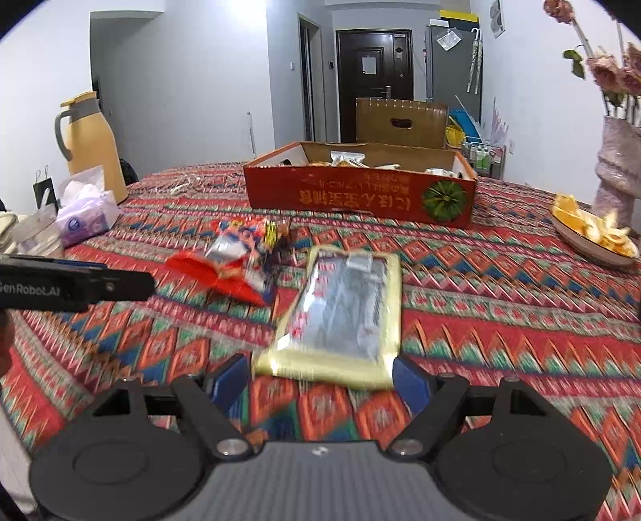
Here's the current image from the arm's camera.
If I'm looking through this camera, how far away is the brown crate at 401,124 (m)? 1.062 m
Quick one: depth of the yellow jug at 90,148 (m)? 0.458 m
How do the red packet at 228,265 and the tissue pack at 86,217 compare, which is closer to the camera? The red packet
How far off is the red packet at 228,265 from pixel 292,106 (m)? 3.183 m
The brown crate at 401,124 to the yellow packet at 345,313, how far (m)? 1.133 m
